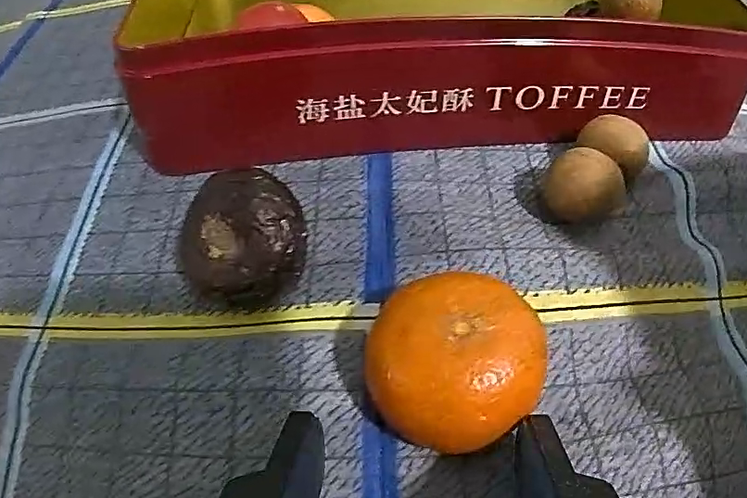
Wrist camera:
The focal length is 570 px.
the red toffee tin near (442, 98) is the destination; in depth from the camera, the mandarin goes farther
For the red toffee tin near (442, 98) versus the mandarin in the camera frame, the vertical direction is up.
